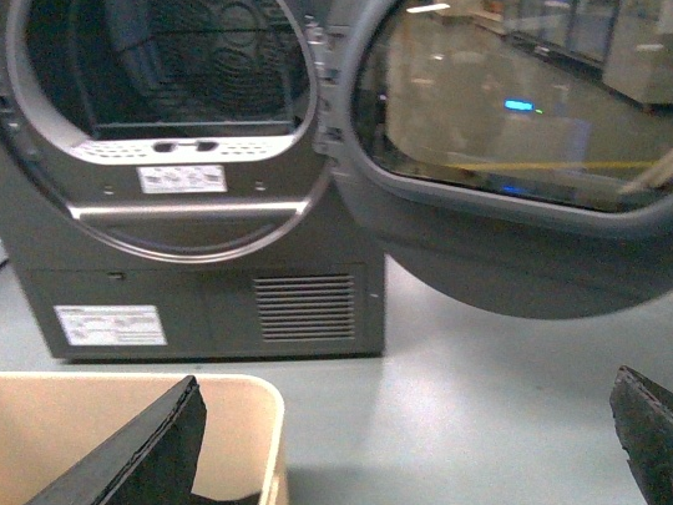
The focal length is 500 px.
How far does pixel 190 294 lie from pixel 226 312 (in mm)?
65

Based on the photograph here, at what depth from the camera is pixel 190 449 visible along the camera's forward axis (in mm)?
92

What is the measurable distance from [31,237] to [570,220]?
76.4cm

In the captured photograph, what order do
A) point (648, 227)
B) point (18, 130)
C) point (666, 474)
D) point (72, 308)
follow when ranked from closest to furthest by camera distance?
point (666, 474)
point (648, 227)
point (18, 130)
point (72, 308)

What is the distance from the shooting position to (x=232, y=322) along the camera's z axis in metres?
0.848

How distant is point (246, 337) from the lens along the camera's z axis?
863 mm

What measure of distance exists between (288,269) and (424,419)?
1.039 feet

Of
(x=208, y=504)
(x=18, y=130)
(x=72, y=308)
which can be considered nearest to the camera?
(x=208, y=504)

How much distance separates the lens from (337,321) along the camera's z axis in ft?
2.759

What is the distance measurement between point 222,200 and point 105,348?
362 millimetres

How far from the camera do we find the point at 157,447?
7.9 cm

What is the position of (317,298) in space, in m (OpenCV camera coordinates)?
(-0.031, 0.076, 0.818)

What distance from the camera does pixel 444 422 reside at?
74.9cm

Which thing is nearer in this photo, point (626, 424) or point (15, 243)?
point (626, 424)

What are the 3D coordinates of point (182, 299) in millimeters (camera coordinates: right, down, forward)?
(-254, 79, 827)

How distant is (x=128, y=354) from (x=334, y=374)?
1.208ft

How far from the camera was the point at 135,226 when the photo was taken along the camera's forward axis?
0.772 metres

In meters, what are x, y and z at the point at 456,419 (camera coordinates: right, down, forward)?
(0.186, 0.259, 0.750)

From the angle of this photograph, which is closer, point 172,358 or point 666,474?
point 666,474

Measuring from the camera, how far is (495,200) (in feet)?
1.748

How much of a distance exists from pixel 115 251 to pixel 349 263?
0.367 m

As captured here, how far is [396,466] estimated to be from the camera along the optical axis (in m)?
0.671

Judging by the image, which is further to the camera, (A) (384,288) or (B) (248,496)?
(A) (384,288)
